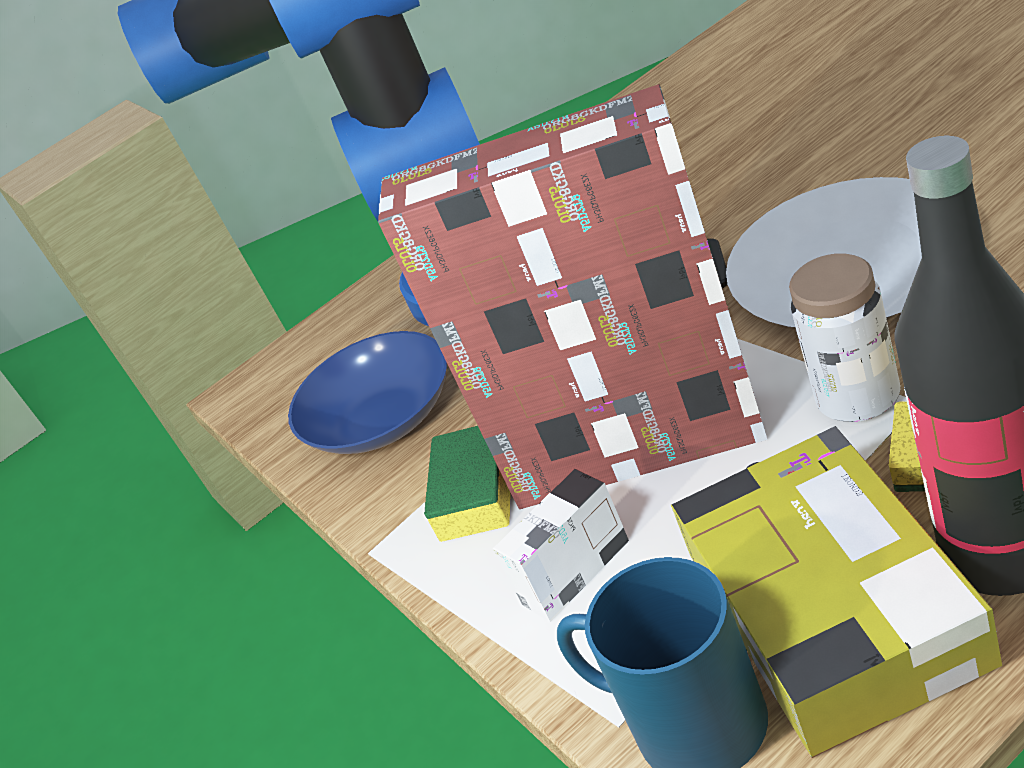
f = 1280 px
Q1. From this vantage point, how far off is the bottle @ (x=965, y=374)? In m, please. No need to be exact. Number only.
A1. 0.68

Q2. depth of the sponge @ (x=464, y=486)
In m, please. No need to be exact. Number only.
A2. 0.98

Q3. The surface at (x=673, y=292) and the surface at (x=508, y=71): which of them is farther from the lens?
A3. surface at (x=508, y=71)

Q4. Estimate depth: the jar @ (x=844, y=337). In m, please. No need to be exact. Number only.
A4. 0.88

